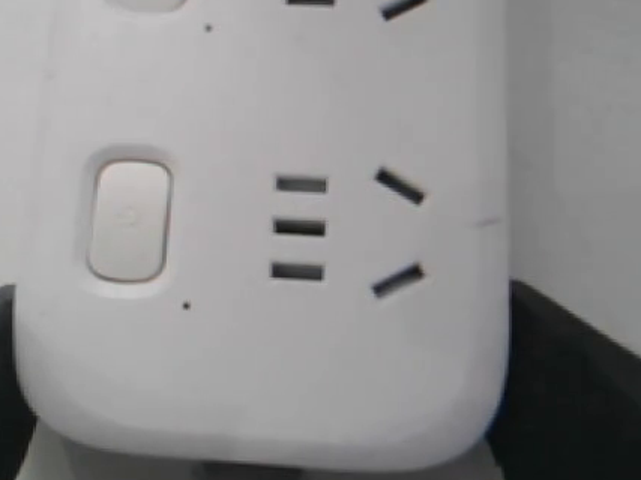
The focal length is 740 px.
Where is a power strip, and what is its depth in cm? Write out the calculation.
Location: (257, 339)
Opposite edges: (41, 157), (506, 157)
Size in the image = 506 - 41 = 465 px
Actual size ≈ 6.5 cm
Distance = focal length * actual size / size in the image = 740 * 6.5 / 465 = 10.3 cm
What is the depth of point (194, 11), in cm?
10.7
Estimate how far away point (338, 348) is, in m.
0.10
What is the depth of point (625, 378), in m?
0.09
